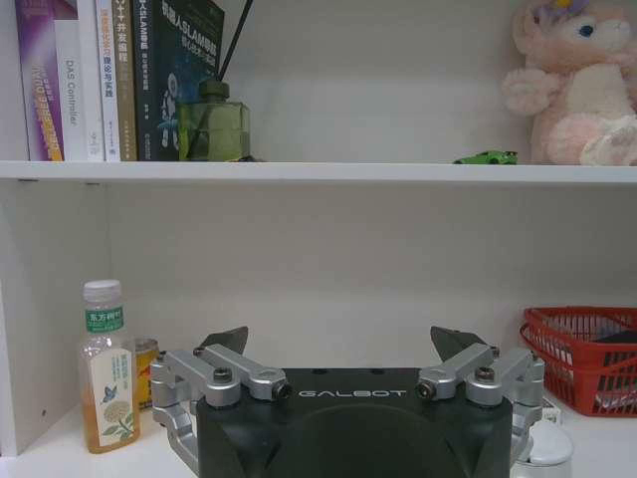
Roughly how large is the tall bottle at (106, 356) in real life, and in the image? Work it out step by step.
Physical size ≈ 20.6 cm
Edges: (102, 281), (112, 449)
Size in the image = √((112 − 102)² + (449 − 281)²) = 168 px
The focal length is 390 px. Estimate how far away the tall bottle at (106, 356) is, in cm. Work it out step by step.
Distance from the camera = focal length × physical size ÷ size in the image = 390 × 20.6 ÷ 168 = 47.8 cm
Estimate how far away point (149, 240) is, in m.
0.674
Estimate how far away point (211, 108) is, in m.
0.530
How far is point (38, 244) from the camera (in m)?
0.502
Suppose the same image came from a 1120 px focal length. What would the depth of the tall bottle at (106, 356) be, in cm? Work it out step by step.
Distance from the camera = focal length × physical size ÷ size in the image = 1120 × 20.6 ÷ 168 = 137.3 cm
